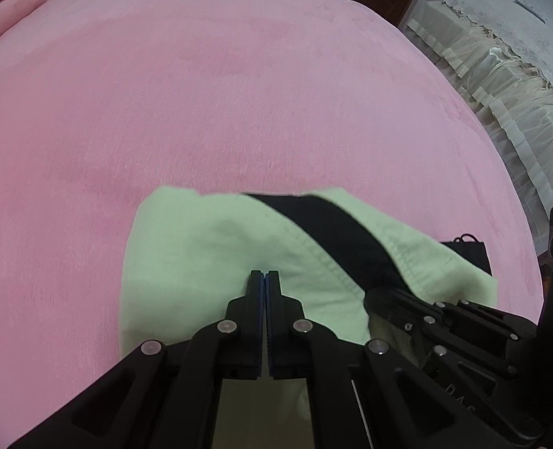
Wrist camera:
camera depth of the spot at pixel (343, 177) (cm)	22.5
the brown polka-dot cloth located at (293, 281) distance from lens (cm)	not in frame
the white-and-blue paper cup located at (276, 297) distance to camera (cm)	white-and-blue paper cup not visible
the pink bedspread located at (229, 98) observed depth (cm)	22.8
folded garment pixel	(197, 262)
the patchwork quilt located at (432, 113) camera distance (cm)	not in this picture
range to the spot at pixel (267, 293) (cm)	10.9
